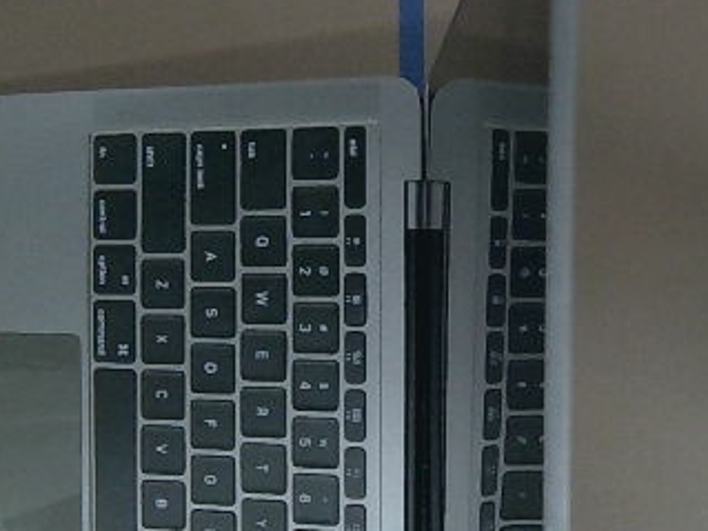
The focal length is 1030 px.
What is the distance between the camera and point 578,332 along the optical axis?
40.9cm

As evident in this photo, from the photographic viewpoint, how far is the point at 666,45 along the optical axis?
413mm

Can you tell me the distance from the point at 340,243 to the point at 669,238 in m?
0.134

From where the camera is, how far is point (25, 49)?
0.411 m

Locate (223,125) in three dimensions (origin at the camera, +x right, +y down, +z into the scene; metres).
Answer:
(-0.049, -0.052, 0.400)

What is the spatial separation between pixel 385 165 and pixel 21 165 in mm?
135

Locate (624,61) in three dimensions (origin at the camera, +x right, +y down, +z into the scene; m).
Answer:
(0.109, -0.083, 0.413)

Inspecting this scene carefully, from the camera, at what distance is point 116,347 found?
39.5 centimetres

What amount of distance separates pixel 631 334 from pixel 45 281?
0.228 meters

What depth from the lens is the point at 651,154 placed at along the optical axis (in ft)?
1.351

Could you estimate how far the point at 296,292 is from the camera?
0.392m

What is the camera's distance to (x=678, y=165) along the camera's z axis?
41.2cm

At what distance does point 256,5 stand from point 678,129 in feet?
0.572

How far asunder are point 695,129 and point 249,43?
0.181 meters

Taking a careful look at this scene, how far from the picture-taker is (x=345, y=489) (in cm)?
38.8

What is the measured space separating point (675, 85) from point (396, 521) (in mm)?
207

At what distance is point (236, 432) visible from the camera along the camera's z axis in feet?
1.281

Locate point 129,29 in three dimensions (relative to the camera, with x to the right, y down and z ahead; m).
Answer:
(-0.084, -0.089, 0.411)
